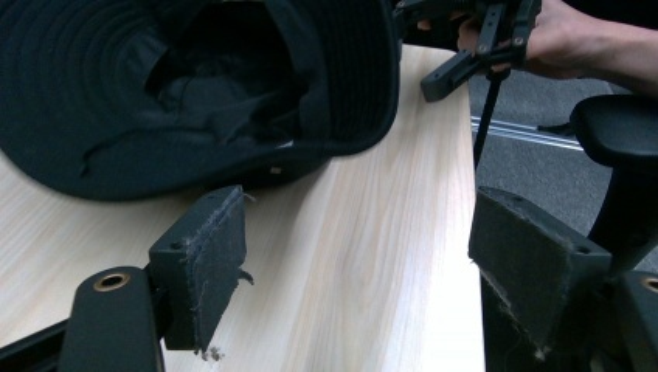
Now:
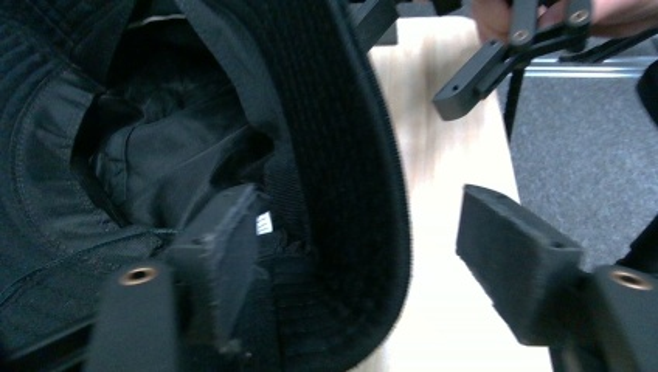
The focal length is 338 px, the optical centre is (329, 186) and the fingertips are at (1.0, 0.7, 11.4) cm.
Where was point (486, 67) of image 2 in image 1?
[459, 66]
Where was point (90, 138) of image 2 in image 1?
[158, 78]
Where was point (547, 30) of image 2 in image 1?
[500, 48]
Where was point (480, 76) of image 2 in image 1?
[454, 71]
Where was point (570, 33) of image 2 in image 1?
[513, 51]
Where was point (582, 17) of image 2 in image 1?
[520, 41]
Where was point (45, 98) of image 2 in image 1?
[135, 40]
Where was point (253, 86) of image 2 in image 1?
[303, 43]
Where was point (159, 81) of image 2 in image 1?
[213, 52]
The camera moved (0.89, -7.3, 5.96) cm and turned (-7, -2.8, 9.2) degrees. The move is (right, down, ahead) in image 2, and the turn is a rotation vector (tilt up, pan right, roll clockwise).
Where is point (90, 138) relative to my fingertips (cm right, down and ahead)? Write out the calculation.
Same point in image 1: (158, 78)
Lens distortion: small
With the camera's turn undone = (158, 78) rotated by (7, 2.8, -9.2) degrees = (153, 63)
Disparity in y = 63 - 138 = -75 px
Pixels from centre = 63 - 186 = -123 px
Depth = (focal length * move down - pixels from centre * move ahead) / disparity = (338 * (-7.3) - (-123) * 5.96) / (-75) = (-2467.4 - (-733.08)) / (-75) = -1734.32 / (-75) = 23.1 cm
Right of the camera ≈ -16.5 cm
Down from the camera ≈ -3.3 cm
From the fingertips = (right, down, depth) - fingertips = (-16.5, -3.3, 23.1) - (1.0, 0.7, 11.4) = (-17.5, -4.0, 11.7) cm
Between the fingers? no
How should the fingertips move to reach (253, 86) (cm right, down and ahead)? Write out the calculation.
Same point in image 1: (303, 43)
Lens distortion: small
With the camera's turn undone = (303, 43) rotated by (7, 2.8, -9.2) degrees = (291, -2)
Disparity in y = -2 - 86 = -88 px
Pixels from centre = -2 - 186 = -188 px
Depth = (focal length * move down - pixels from centre * move ahead) / disparity = (338 * (-7.3) - (-188) * 5.96) / (-88) = (-2467.4 - (-1120.48)) / (-88) = -1346.92 / (-88) = 15.3 cm
Right of the camera = (x - centre x) * depth / focal length = (253 - 329) * 15.3 / 338 = -3.4 cm
Down from the camera = (y - centre y) * depth / focal length = (86 - 186) * 15.3 / 338 = -4.5 cm
From the fingertips = (right, down, depth) - fingertips = (-3.4, -4.5, 15.3) - (1.0, 0.7, 11.4) = (-4.4, -5.2, 3.9) cm
Between the fingers? no
